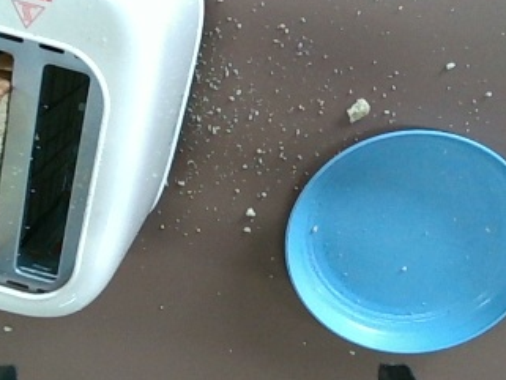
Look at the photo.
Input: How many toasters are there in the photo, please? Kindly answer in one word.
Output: One
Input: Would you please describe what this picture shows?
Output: A white toaster and a blue plate sit on a brown surface scattered with crumbs, seen from above.
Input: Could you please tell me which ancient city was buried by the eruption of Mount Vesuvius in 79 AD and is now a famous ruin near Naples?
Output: Pompeii
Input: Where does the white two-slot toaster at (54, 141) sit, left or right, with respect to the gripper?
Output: Left
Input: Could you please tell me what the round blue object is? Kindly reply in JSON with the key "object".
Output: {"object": "plate"}
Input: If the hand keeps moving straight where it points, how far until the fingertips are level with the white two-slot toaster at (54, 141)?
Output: ~20.2 cm
